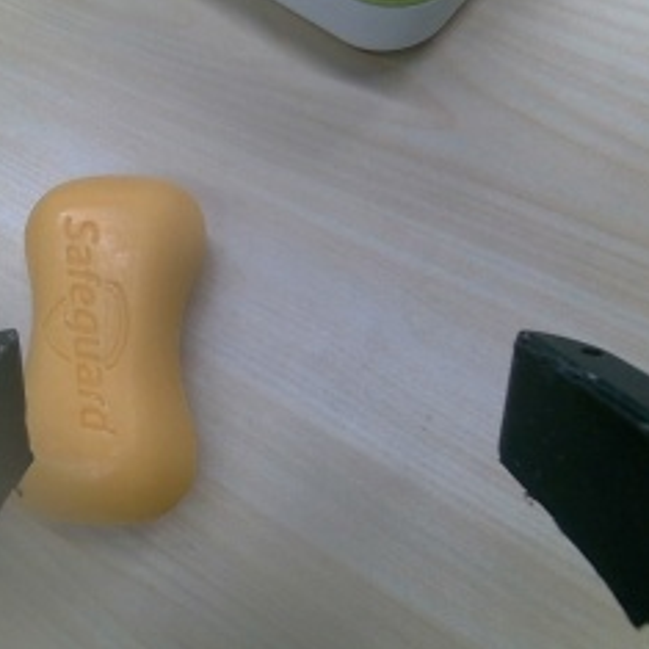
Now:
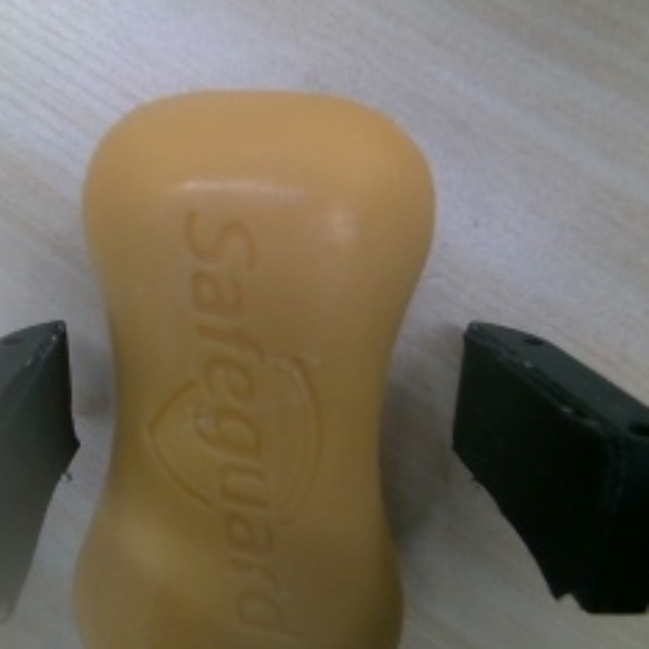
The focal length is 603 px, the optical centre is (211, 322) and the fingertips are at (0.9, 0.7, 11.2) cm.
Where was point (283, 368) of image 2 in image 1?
[108, 287]
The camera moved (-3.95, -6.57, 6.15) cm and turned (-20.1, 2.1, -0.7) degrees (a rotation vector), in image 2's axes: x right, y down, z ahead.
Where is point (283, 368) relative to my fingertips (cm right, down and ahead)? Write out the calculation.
Same point in image 1: (108, 287)
Lens distortion: small
Corrected for the turn = (108, 287) rotated by (20.1, -2.1, 0.7) degrees = (77, 58)
Parallax in y = 58 - 368 = -310 px
Pixels from centre = 58 - 322 = -264 px
Depth = (focal length × move down - pixels from centre × move ahead) / parallax = (603 × (-6.57) - (-264) × 6.15) / (-310) = (-3961.71 - (-1623.6)) / (-310) = -2338.11 / (-310) = 7.5 cm
Right of the camera = (x - centre x) × depth / focal length = (283 - 211) × 7.5 / 603 = 0.9 cm
Down from the camera = (y - centre y) × depth / focal length = (368 - 322) × 7.5 / 603 = 0.6 cm
From the fingertips = (right, down, depth) - fingertips = (0.9, 0.6, 7.5) - (0.9, 0.7, 11.2) = (0.0, -0.1, -3.7) cm
Between the fingers? maybe
